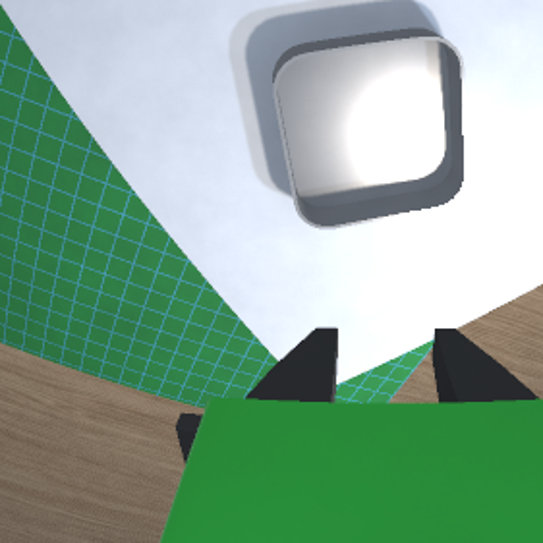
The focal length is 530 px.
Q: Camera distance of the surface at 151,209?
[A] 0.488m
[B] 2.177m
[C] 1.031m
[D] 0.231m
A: [A]
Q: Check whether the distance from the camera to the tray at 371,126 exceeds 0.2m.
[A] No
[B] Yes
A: [B]
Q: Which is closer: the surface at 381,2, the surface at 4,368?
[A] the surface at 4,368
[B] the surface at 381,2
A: [B]
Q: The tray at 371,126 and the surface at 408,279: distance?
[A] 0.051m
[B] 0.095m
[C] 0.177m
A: [C]
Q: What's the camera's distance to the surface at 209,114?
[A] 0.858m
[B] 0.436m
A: [B]
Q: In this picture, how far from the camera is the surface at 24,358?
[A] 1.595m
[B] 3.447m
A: [A]
